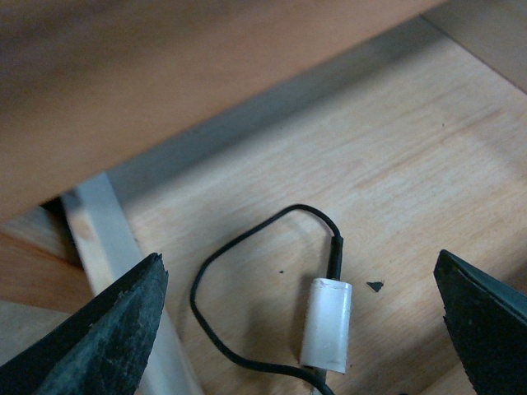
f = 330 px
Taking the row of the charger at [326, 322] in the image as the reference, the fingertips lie above it.
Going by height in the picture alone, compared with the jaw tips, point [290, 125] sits higher.
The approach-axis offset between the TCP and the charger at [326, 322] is 4 cm.
